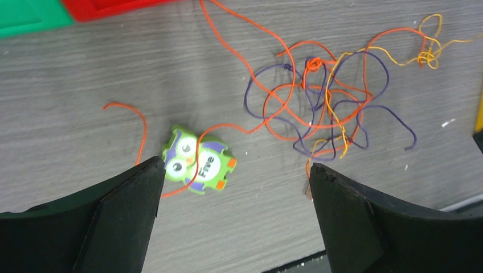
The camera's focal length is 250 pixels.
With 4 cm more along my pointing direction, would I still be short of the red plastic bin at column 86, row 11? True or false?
true
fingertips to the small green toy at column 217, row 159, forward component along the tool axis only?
roughly 5.3 cm
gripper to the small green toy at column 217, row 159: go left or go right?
left
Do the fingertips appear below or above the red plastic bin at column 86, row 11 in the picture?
below
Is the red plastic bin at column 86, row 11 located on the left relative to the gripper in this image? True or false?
true
